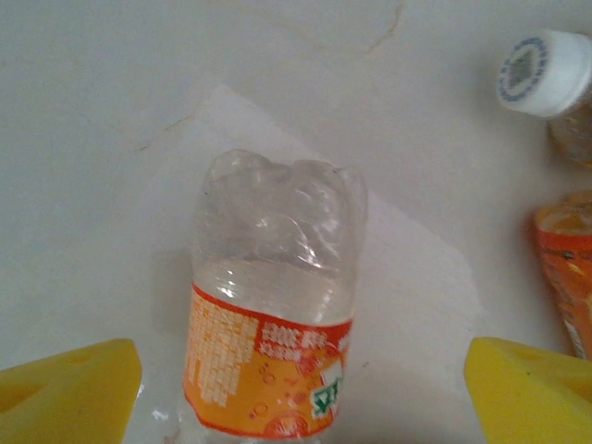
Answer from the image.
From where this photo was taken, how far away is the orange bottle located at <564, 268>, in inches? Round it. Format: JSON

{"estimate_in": 6}

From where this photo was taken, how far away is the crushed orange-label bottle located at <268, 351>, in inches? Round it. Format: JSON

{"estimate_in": 4}

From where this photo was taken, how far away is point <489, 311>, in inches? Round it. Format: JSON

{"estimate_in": 7}

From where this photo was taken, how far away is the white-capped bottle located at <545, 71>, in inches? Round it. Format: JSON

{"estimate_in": 5}

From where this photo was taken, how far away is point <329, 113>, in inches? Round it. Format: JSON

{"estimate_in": 6}

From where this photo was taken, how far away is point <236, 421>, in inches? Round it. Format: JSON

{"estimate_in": 4}

